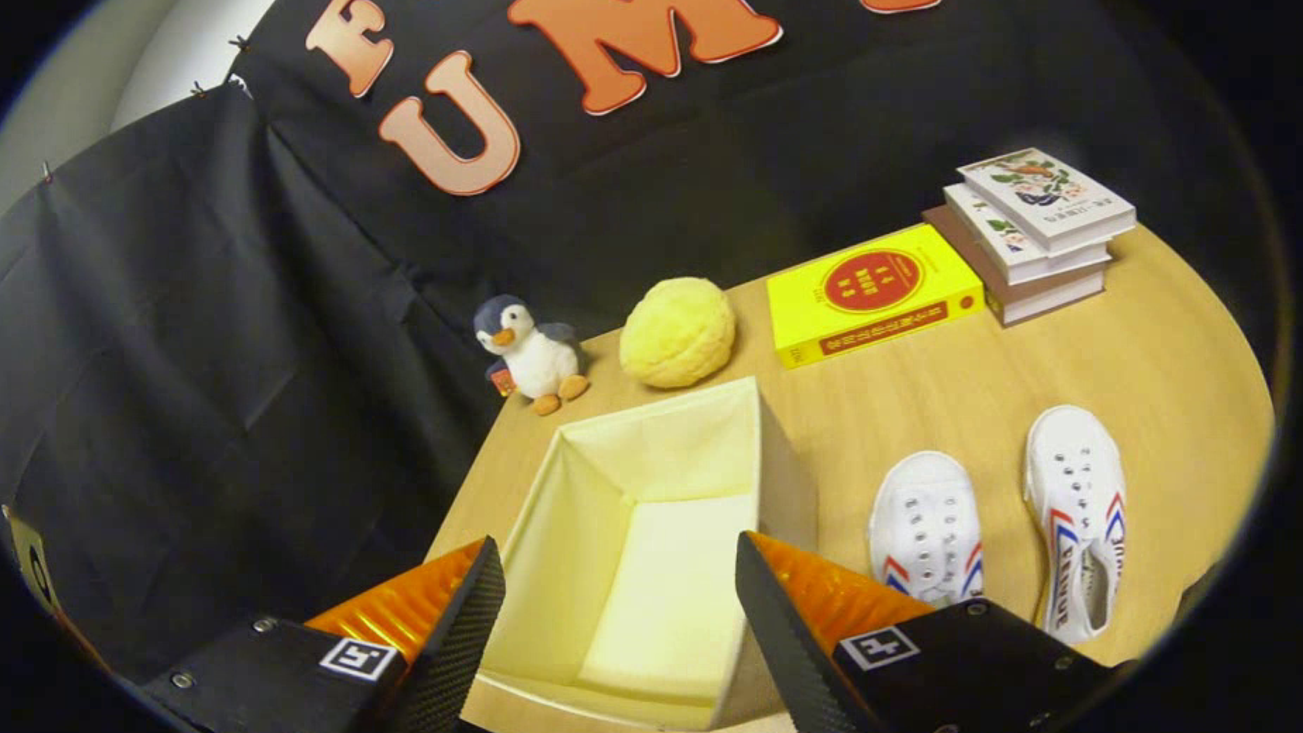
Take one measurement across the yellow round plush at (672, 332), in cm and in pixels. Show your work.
Actual size ≈ 14.6 cm
Edge pixels: (623, 332), (734, 332)
Apparent size = 734 - 623 = 111 px
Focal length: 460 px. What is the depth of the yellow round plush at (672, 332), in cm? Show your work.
Distance from the camera = focal length · actual size / apparent size = 460 · 14.6 / 111 = 60.5 cm
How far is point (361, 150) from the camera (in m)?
0.821
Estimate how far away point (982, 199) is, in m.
0.442
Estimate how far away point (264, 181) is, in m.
0.800
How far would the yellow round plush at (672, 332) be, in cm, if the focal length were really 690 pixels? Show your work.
Distance from the camera = focal length · actual size / apparent size = 690 · 14.6 / 111 = 90.8 cm
